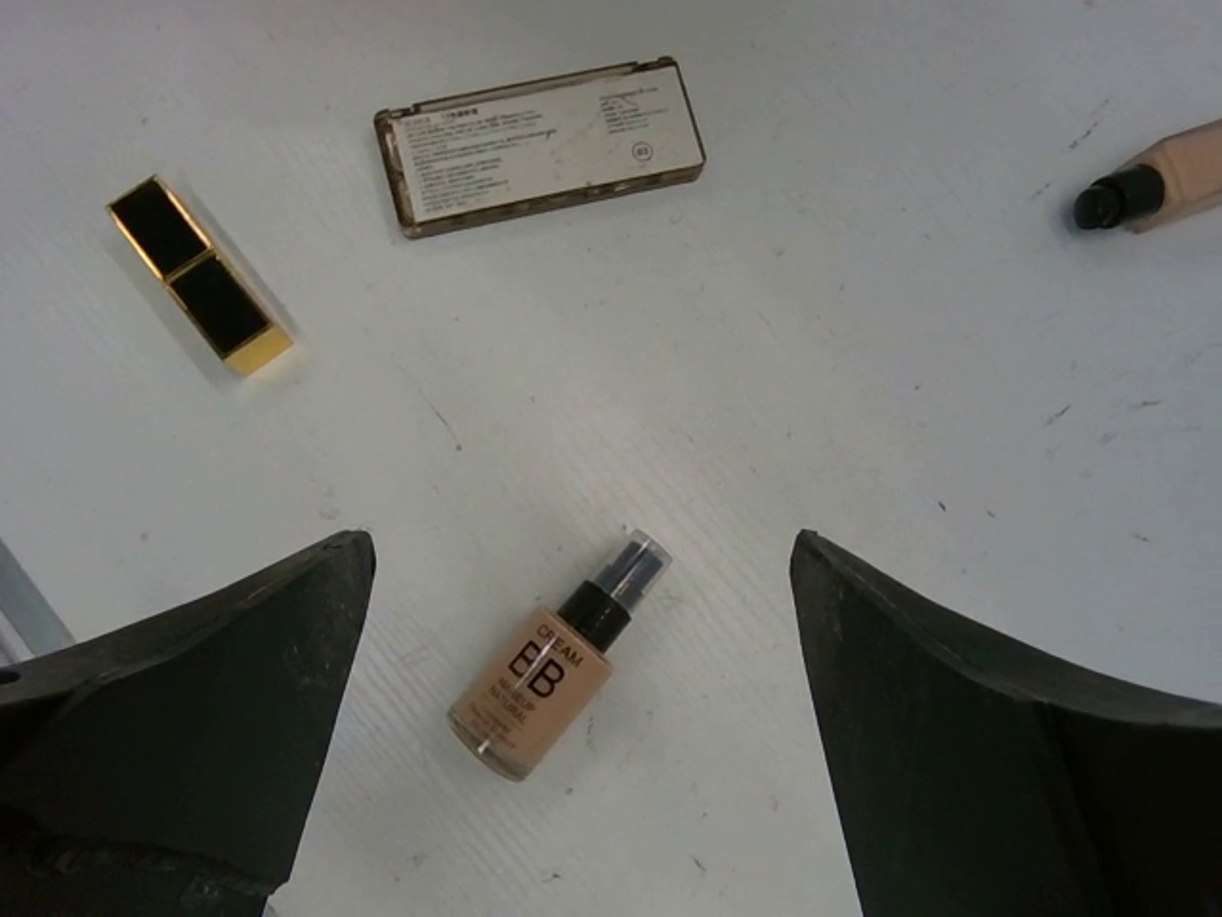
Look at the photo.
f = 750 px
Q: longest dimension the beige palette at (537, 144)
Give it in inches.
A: close to 5.0 in
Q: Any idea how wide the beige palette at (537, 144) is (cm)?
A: Around 5.4 cm across.
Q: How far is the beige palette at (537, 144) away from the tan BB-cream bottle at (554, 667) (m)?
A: That's roughly 0.205 m.
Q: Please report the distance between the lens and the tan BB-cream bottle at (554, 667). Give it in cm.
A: Its depth is about 25.4 cm.
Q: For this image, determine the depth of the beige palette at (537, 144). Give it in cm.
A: Roughly 30.3 cm.
